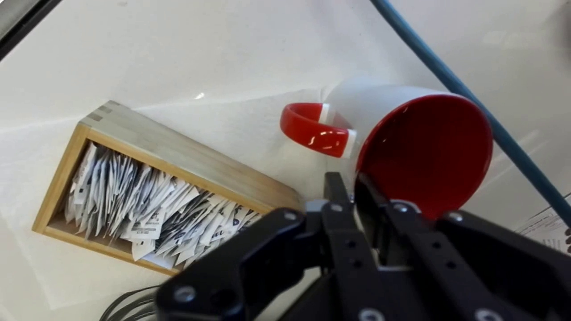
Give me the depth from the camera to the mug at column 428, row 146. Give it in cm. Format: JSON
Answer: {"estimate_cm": 24.6}
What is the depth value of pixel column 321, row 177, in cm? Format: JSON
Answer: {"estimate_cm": 32.1}
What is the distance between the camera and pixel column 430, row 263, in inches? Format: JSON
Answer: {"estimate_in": 3.5}
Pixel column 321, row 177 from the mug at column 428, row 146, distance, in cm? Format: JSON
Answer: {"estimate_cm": 10.7}
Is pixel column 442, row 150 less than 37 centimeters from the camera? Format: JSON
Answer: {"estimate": true}
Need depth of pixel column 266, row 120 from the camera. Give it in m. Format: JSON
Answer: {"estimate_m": 0.288}
